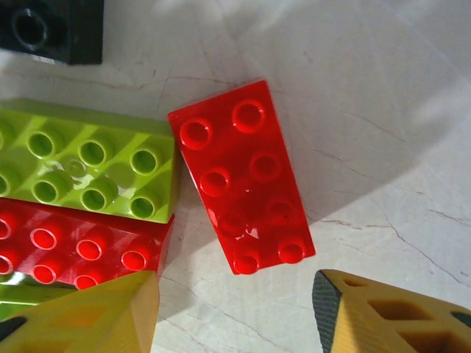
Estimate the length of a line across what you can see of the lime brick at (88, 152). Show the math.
Physical size ≈ 3.4 cm
Opposite edges: (80, 208), (95, 111)
Size in the image = sqrt((95 - 80)^2 + (208 - 111)^2) = 98 px
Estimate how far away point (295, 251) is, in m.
0.100
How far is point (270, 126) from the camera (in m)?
0.085
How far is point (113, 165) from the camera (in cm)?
9.2
